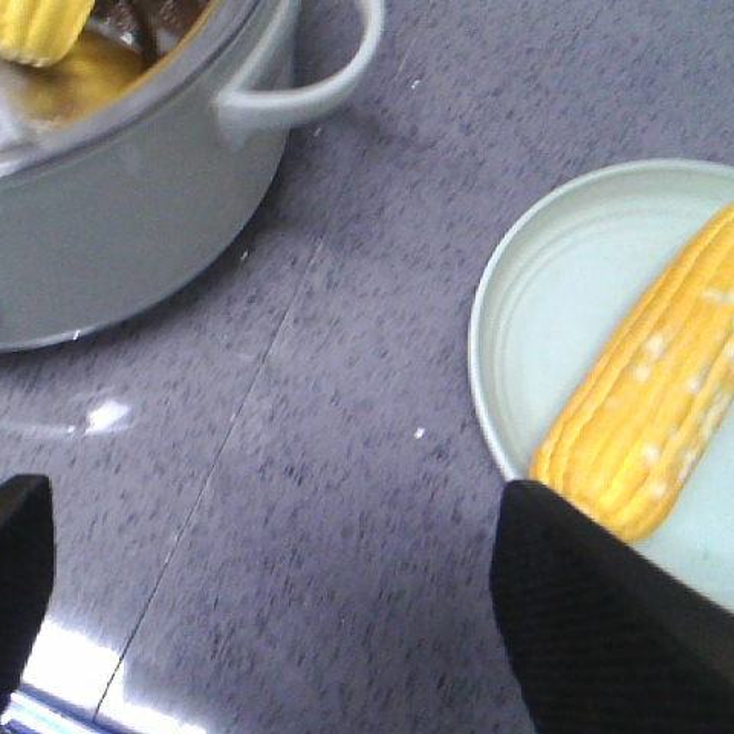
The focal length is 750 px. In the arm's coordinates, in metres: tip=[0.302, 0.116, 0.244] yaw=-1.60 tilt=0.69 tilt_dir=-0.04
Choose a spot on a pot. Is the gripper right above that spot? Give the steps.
Pot: at (28, 243)
Where the gripper would land: (270, 570)
Error right in the image ≈ -0.078 m
Error up in the image ≈ 0.090 m
Image right, in the arm's axes = (cos(yaw), sin(yaw)) = (cos(-1.60), sin(-1.60)) = (-0.029, -1.000)
Image up, in the arm's axes = (-sin(yaw), cos(yaw)) = (1.000, -0.029)
Move = error right × image right + error up × image up = -0.078 × (-0.029, -1.000) + 0.090 × (1.000, -0.029) = (0.092, 0.075) m
Target = tip + move = (0.302, 0.116) + (0.092, 0.075) = (0.394, 0.191) m
Length of the move = √(0.092² + 0.075²) = 0.119 m
Lined up (within 0.02 m)? 0.119 ≥ 0.02, so no
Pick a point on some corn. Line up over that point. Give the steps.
Corn: at (623, 450)
Where the gripper would land: (270, 570)
Error right in the image ≈ 0.120 m
Error up in the image ≈ 0.042 m
Image right, in the arm's axes = (cos(yaw), sin(yaw)) = (cos(-1.60), sin(-1.60)) = (-0.029, -1.000)
Image up, in the arm's axes = (-sin(yaw), cos(yaw)) = (1.000, -0.029)
Move = error right × image right + error up × image up = 0.120 × (-0.029, -1.000) + 0.042 × (1.000, -0.029) = (0.039, -0.121) m
Target = tip + move = (0.302, 0.116) + (0.039, -0.121) = (0.341, -0.005) m
Length of the move = √(0.039² + (-0.121)²) = 0.127 m
Lined up before the move (within 0.02 m)? 0.127 ≥ 0.02, so no
